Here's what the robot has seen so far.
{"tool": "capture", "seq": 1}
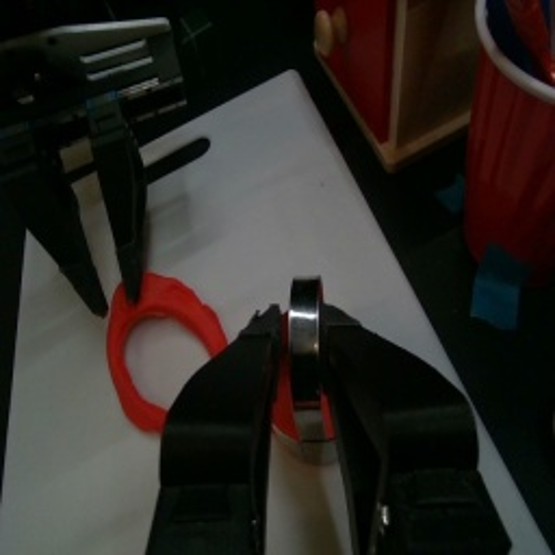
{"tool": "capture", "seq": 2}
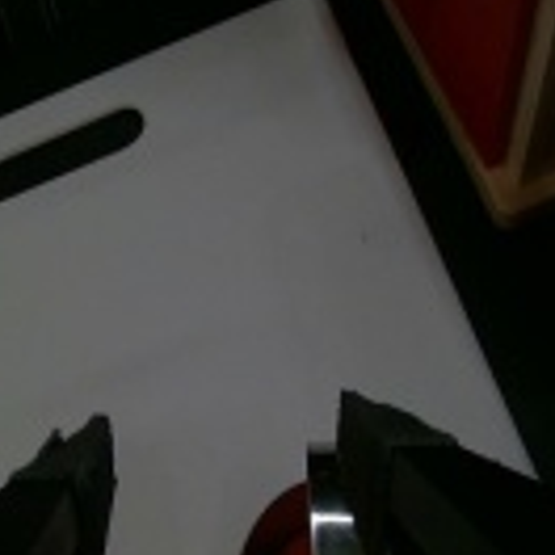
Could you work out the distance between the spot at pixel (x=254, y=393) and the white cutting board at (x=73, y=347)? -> My estimate is 7.5 centimetres.
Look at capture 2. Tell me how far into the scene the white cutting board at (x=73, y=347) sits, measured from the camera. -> Around 25.6 centimetres.
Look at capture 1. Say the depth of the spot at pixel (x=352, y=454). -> About 10.6 centimetres from the camera.
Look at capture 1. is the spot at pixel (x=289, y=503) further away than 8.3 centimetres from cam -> Yes.
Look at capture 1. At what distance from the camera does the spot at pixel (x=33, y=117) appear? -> Close to 18.5 centimetres.
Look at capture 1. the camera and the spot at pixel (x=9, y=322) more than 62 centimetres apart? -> No.
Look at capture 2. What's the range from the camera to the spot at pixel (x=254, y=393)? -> Around 24.3 centimetres.
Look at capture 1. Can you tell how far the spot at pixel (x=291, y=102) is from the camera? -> Roughly 31.5 centimetres.
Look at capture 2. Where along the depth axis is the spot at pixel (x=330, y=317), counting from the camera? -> 25.7 centimetres.
